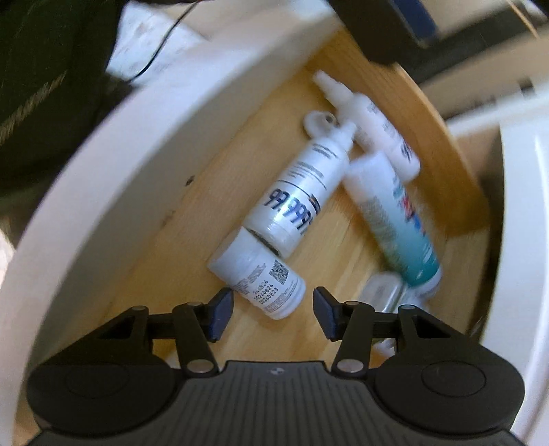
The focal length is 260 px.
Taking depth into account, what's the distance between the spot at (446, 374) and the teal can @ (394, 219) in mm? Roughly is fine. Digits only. 186
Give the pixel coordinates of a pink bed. Pink bed not found.
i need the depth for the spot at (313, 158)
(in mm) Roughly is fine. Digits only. 186
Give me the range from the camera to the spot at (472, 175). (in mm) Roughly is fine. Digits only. 236
